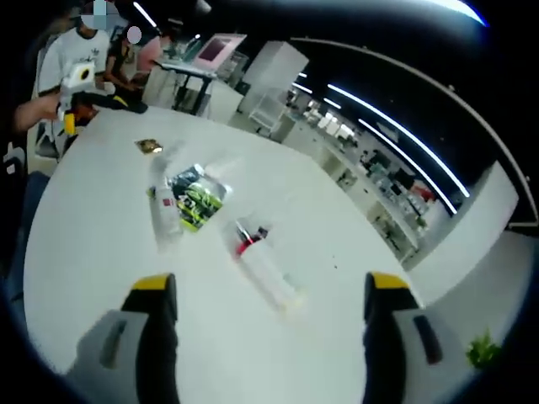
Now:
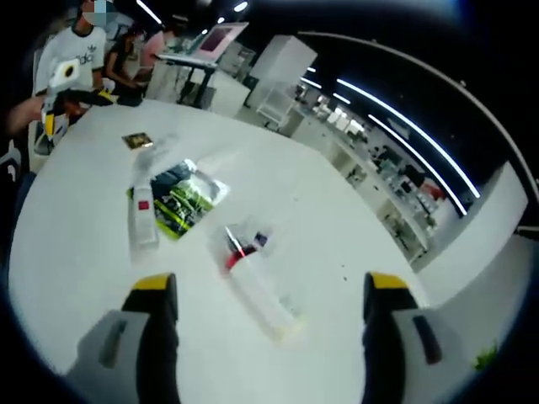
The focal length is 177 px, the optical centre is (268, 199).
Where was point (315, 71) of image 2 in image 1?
[306, 76]
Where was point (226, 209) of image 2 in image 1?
[233, 207]
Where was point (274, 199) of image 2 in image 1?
[272, 200]
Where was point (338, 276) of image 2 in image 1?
[331, 265]
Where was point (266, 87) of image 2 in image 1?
[259, 93]
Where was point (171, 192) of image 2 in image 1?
[186, 192]
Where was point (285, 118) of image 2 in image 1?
[276, 123]
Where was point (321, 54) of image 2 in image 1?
[312, 59]
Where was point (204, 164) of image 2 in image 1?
[209, 168]
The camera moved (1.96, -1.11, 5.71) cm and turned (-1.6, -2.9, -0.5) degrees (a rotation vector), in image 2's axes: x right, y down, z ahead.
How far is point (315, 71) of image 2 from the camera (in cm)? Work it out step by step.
Match in image 1: (306, 76)
Lens distortion: too large to triangulate
Estimated depth: about 463.9 cm
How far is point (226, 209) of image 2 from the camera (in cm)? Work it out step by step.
Match in image 1: (233, 207)
Lens distortion: small
With the camera's turn undone = (233, 207) rotated by (1.6, 2.9, 0.5) degrees = (242, 202)
Parallax in x = 242 - 226 = 16 px
Pixels from centre = 242 - 268 = -26 px
Depth = (focal length * move right - pixels from centre * move ahead) / parallax = (177 * 1.96 - (-26) * 5.71) / 16 = (346.92 - (-148.46)) / 16 = 495.38 / 16 = 31.0 cm
